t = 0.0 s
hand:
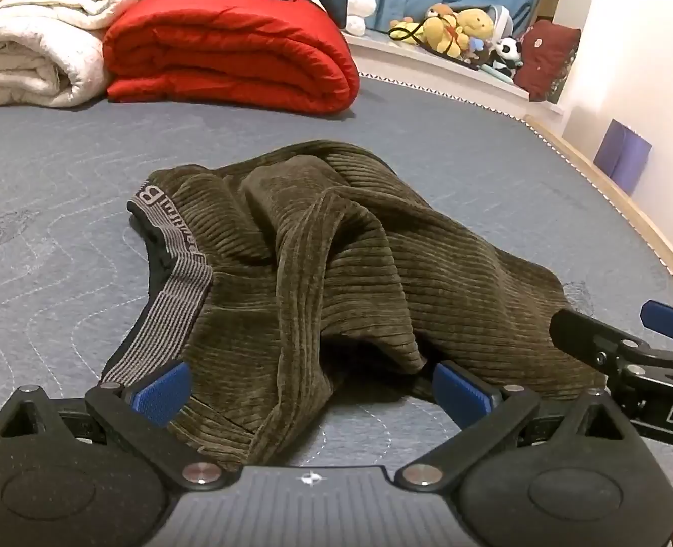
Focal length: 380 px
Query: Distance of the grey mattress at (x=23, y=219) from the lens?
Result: 0.369 meters
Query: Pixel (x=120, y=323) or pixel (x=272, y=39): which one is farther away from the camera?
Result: pixel (x=272, y=39)
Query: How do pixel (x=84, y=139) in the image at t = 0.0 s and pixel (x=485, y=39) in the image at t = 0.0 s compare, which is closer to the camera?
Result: pixel (x=84, y=139) in the image at t = 0.0 s
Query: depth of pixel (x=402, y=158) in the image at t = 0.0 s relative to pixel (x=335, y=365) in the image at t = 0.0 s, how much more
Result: 0.435 meters
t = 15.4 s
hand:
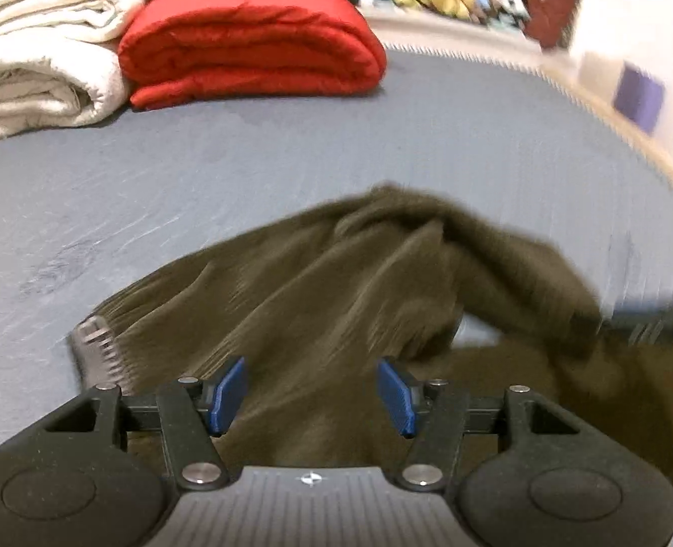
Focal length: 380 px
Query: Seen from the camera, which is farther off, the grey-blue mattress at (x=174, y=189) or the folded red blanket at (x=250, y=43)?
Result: the folded red blanket
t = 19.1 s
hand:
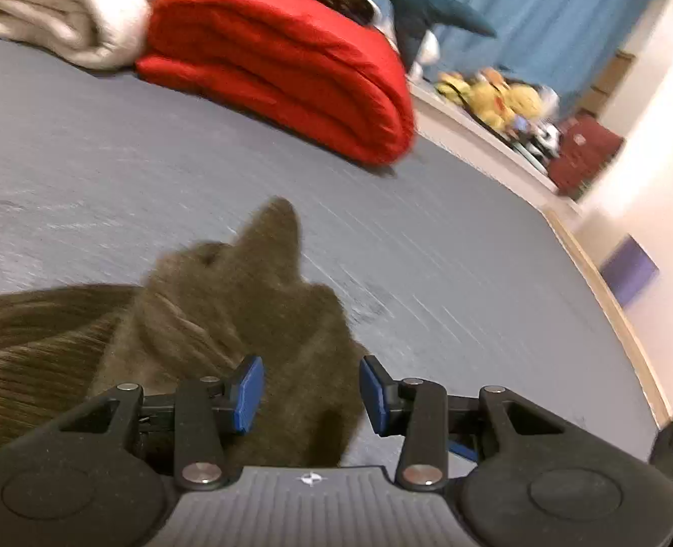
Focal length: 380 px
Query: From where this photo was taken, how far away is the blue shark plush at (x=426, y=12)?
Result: 0.683 meters
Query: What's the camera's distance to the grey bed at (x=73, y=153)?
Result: 0.386 meters
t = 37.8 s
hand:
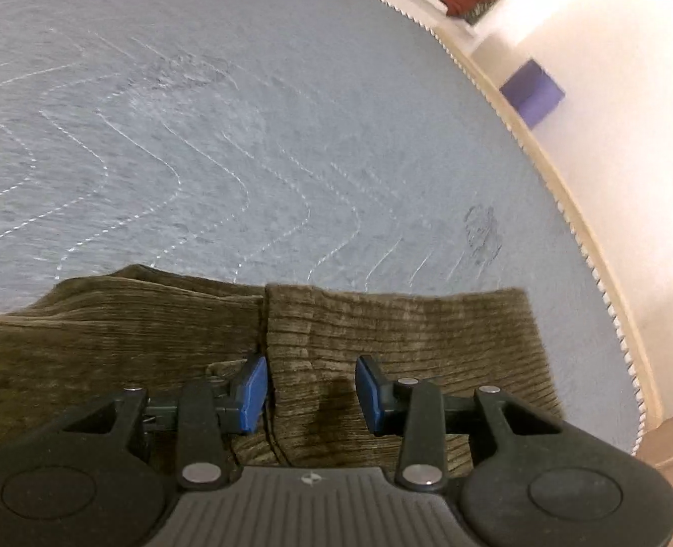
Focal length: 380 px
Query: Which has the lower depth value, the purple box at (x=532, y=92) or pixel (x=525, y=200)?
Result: pixel (x=525, y=200)
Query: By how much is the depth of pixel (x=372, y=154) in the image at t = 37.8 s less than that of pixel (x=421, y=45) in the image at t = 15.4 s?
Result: 0.788 meters
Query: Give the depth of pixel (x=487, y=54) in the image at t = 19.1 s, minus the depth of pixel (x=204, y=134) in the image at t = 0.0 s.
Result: 0.926 meters
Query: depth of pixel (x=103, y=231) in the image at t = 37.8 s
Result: 0.191 meters
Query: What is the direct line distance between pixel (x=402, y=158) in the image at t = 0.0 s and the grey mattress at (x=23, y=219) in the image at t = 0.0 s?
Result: 0.667 meters
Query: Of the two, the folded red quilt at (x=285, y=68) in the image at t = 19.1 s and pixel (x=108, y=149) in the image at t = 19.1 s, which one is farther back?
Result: the folded red quilt at (x=285, y=68) in the image at t = 19.1 s
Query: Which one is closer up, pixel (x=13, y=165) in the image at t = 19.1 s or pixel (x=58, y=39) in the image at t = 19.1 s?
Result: pixel (x=13, y=165) in the image at t = 19.1 s
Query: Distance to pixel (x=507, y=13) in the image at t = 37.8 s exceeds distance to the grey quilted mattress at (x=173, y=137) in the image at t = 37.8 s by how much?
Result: 0.924 meters
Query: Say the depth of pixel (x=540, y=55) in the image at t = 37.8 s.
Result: 1.230 meters
